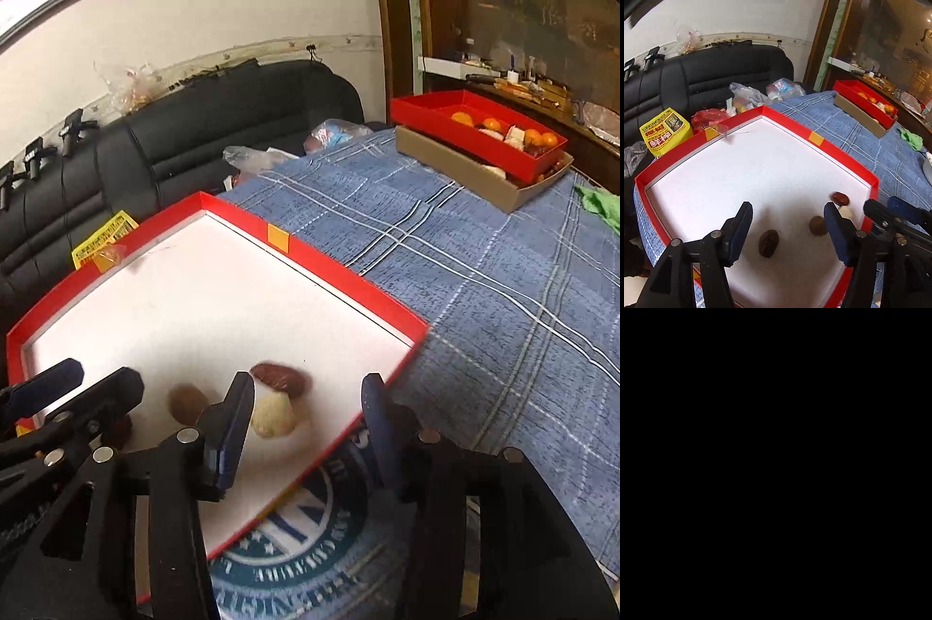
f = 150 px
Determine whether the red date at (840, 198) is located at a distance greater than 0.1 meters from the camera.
Yes
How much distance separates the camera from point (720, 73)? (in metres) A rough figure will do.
Roughly 0.84 meters
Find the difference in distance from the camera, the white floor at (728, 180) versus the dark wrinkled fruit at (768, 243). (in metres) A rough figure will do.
Roughly 0.06 meters
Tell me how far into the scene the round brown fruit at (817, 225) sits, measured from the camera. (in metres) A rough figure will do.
Roughly 0.15 meters
